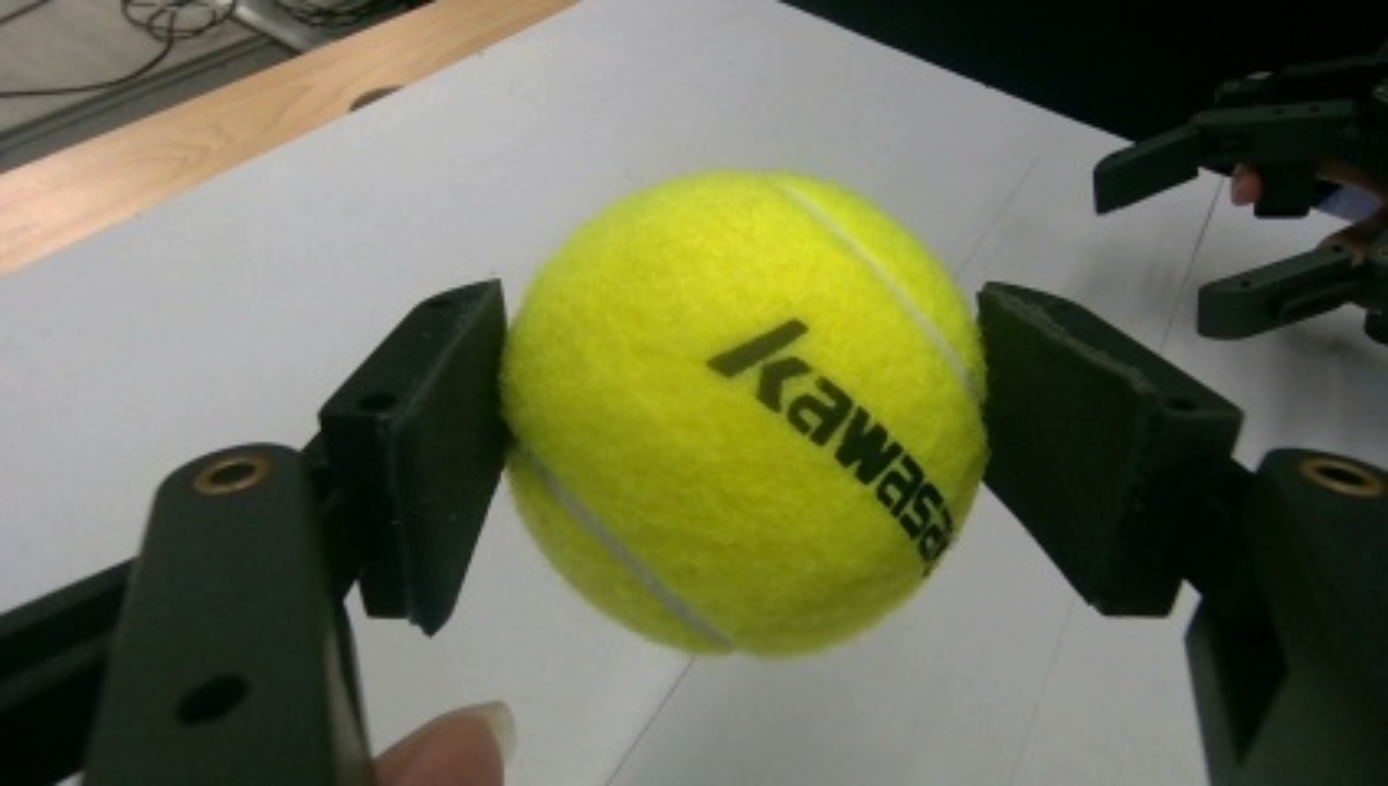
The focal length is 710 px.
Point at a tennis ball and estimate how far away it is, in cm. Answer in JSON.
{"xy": [744, 352], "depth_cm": 6.7}
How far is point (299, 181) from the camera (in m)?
0.33
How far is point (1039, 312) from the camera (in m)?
0.09
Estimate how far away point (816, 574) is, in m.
0.07
